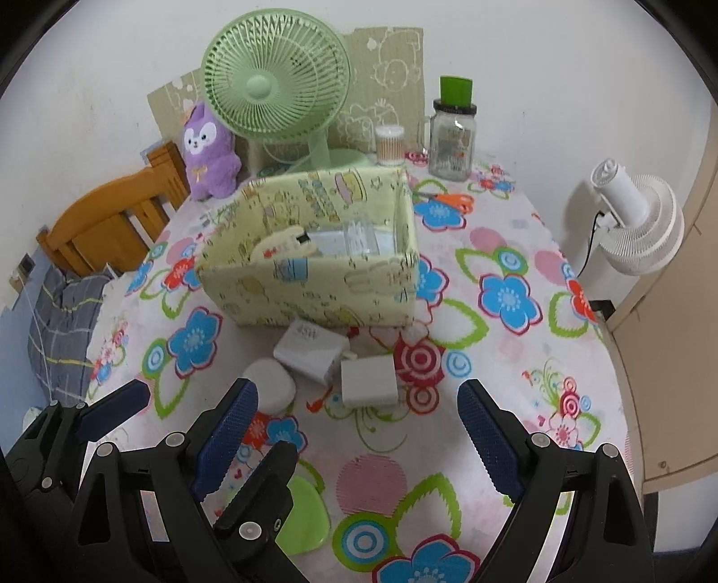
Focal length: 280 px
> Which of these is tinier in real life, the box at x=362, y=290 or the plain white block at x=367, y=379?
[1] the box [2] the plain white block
2
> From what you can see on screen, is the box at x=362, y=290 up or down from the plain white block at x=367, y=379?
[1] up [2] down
1
